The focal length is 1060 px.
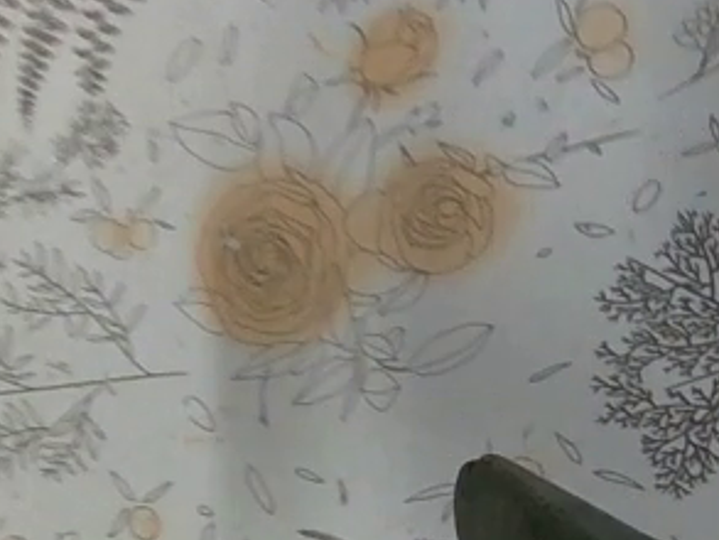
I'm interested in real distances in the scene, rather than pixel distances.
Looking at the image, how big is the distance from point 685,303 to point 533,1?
0.073 metres

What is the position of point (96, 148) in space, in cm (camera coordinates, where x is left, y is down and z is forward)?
(7.1, -3.3, 28.0)

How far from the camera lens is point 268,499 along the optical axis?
0.853 ft

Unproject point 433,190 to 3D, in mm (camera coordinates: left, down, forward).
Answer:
(-16, -18, 251)

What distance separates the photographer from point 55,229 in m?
0.283

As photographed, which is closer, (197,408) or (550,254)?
(550,254)

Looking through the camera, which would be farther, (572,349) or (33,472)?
(33,472)

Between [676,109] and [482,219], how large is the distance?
0.147 ft

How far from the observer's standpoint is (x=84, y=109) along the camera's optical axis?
0.925 feet

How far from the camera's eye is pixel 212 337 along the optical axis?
267mm

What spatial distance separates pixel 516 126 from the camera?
0.809 feet

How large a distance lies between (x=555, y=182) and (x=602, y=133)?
1.4cm

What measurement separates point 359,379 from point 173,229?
6.2 centimetres

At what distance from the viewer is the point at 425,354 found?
0.820ft

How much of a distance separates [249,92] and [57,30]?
0.061 m

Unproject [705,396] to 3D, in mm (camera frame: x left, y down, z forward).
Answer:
(-69, 26, 232)

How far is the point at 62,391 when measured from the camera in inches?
11.03

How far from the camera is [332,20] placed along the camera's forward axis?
262 millimetres

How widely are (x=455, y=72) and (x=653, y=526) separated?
10.8cm

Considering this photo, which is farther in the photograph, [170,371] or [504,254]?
[170,371]

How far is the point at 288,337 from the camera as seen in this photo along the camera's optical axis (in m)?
0.261
